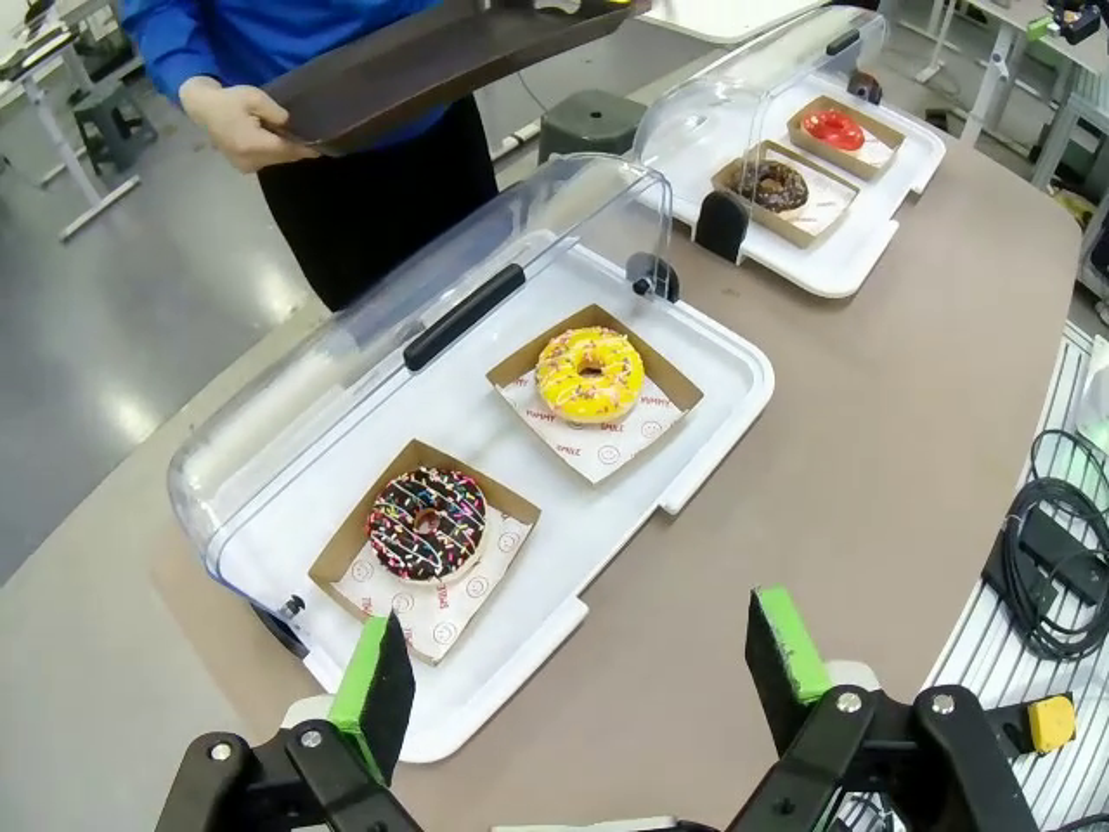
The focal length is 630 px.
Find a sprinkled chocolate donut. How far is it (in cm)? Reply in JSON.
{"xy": [425, 527], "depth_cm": 46.7}
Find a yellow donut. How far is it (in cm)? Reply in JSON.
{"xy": [586, 371], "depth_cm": 56.5}
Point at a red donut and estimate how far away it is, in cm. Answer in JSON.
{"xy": [829, 125], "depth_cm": 72.7}
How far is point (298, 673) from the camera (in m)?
0.447
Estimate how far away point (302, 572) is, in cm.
47.7
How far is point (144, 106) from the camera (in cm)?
282.6
